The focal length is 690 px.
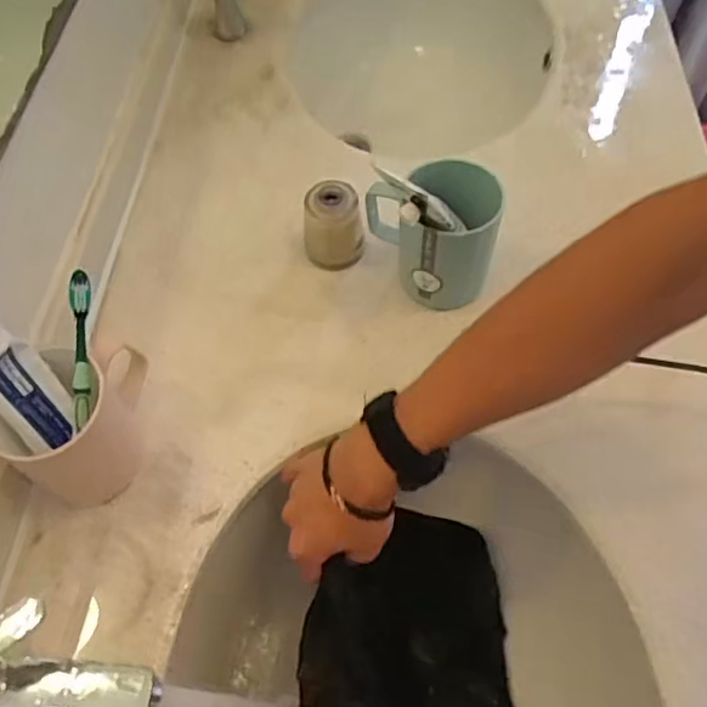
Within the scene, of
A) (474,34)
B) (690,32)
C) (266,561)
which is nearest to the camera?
(266,561)

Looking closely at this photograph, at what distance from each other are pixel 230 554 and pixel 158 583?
0.151 metres

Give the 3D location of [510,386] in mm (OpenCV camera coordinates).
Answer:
(87, 18, 388)

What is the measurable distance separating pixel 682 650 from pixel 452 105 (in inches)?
27.84

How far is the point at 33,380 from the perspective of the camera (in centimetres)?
47.2

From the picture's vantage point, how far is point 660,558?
491mm

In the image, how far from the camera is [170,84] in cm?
72.9

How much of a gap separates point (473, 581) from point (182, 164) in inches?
19.36

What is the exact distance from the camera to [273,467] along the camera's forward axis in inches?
21.23

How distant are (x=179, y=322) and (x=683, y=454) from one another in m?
0.417

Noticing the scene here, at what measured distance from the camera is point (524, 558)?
0.627m

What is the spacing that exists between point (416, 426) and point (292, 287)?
239 millimetres

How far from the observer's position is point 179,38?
30.95 inches

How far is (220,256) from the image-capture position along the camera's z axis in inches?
25.10

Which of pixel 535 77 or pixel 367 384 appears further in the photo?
pixel 535 77

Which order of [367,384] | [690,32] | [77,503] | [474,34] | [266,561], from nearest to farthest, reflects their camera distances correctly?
[77,503] < [367,384] < [266,561] < [474,34] < [690,32]

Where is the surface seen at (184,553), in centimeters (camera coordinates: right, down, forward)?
(-12.5, 14.6, 50.5)

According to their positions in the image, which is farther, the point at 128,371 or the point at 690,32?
the point at 690,32

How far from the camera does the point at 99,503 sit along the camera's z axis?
1.707 ft

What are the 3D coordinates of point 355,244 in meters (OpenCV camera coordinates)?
(0.001, -0.097, 0.604)

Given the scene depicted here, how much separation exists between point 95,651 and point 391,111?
0.740 meters

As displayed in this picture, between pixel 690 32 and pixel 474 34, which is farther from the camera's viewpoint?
pixel 690 32

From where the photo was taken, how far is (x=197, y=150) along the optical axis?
0.700 m
